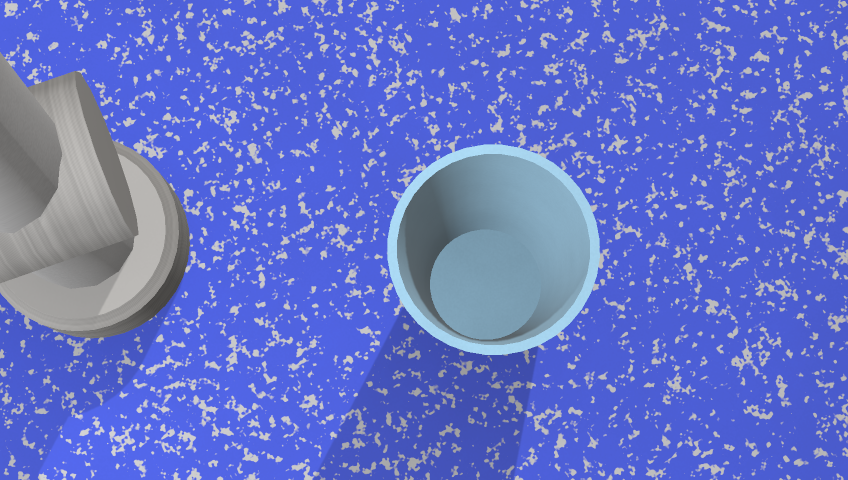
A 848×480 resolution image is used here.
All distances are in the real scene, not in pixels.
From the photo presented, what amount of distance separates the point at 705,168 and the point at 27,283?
24.7 cm

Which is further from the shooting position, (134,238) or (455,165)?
(134,238)

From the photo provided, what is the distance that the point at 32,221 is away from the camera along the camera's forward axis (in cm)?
48.9

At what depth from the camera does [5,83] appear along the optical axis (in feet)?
1.421

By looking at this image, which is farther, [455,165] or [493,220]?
[493,220]

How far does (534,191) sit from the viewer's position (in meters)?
0.567

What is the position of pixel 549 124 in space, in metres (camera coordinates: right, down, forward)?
(0.046, -0.043, 0.639)

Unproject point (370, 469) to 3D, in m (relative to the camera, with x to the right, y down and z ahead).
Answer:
(-0.019, 0.082, 0.621)

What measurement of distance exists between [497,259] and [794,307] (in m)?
0.109

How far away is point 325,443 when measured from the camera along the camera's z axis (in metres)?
0.623

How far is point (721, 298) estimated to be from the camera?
0.629 meters

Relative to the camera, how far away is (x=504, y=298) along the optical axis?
0.626m

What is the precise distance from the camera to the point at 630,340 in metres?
0.627

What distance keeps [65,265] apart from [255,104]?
0.402 ft

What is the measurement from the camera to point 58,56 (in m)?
0.644

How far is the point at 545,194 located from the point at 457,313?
0.263ft
